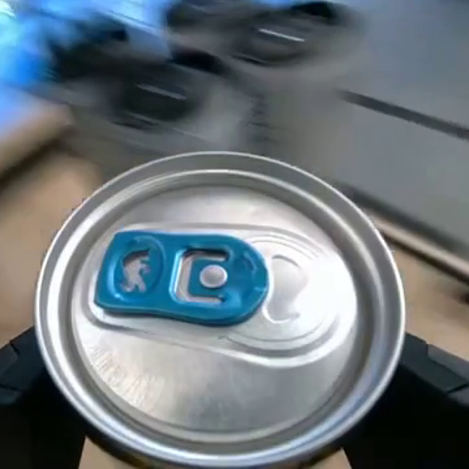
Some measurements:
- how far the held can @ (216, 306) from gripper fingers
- 3.7 cm
